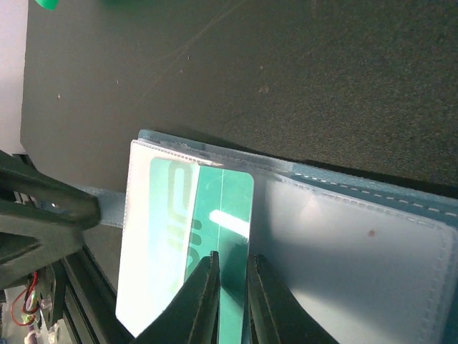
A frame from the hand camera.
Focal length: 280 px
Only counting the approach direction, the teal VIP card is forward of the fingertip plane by 1.6 centimeters.
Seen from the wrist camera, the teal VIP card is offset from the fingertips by 1.2 centimeters left.
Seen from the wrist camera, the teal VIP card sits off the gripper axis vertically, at 1.6 centimeters up.
